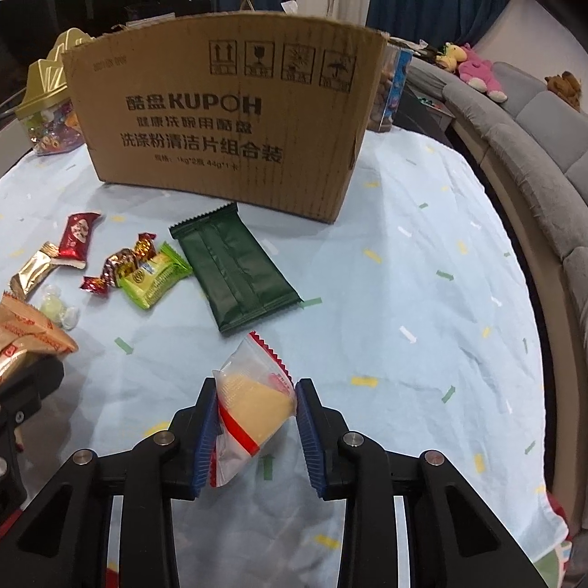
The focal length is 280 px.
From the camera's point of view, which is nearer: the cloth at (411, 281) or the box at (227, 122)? The box
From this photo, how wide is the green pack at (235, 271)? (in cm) About 4.6cm
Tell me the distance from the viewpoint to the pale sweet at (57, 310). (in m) About 0.155m
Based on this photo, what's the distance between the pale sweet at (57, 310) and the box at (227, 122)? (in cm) About 16.9cm
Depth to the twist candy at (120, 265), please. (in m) About 0.165m
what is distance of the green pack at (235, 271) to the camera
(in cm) About 17.2cm
